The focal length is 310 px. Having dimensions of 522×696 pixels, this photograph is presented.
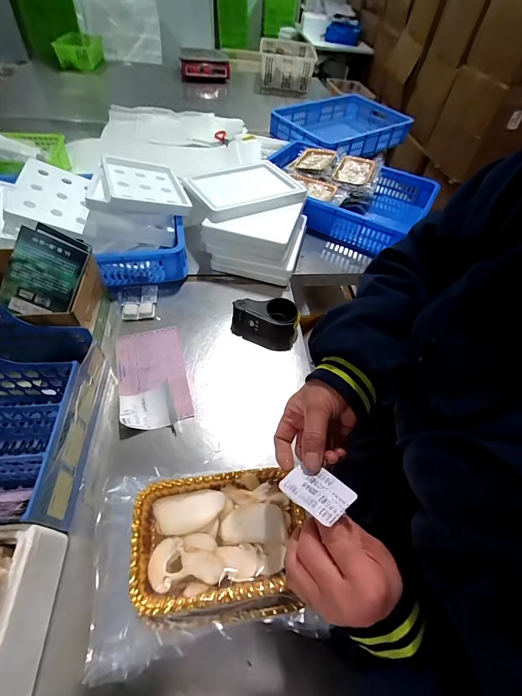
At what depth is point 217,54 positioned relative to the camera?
1.554 metres

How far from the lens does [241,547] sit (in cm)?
34.5

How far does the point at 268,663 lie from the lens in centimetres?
42.1

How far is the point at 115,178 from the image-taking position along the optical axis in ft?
2.696

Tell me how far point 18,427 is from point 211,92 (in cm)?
180.8

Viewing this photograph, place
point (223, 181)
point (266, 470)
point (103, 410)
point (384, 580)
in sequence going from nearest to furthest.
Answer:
1. point (384, 580)
2. point (266, 470)
3. point (103, 410)
4. point (223, 181)

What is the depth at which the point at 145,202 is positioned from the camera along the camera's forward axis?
76.0 cm

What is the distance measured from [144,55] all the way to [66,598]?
2.774 m

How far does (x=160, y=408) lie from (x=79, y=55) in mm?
1873

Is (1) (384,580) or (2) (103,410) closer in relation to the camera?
(1) (384,580)

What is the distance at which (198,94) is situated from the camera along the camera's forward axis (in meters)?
1.612

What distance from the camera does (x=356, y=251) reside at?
37.73 inches

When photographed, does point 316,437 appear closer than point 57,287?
Yes

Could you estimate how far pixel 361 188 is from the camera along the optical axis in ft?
3.333

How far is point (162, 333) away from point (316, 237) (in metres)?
0.575

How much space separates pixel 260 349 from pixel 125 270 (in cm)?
39.6

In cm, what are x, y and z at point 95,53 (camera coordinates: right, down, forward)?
(-81.8, -145.4, 153.9)

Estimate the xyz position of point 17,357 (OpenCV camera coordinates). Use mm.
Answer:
(-482, 19, 618)

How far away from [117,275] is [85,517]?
54.6 centimetres

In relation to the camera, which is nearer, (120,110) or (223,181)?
(223,181)

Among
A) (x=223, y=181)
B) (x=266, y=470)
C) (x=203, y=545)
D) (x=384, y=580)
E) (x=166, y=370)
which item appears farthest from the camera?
(x=223, y=181)

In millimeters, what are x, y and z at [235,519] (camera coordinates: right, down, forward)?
(-30, 197, 359)

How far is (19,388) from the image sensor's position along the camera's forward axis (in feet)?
1.908
